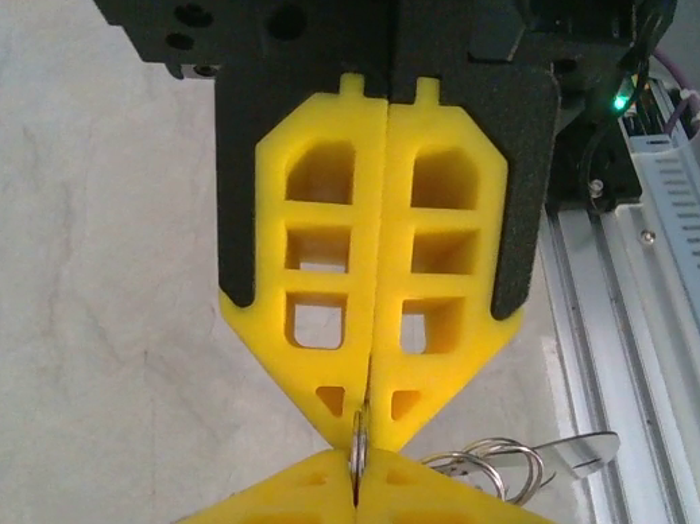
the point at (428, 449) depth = 31 cm
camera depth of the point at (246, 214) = 8 cm
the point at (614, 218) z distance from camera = 39 cm
